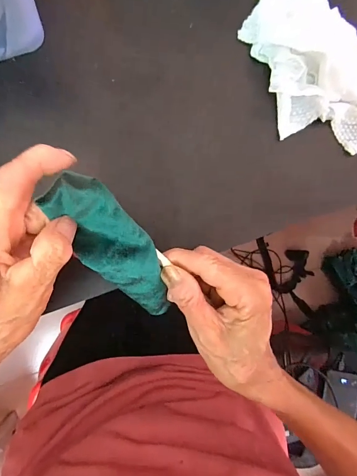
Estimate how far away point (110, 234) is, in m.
0.220
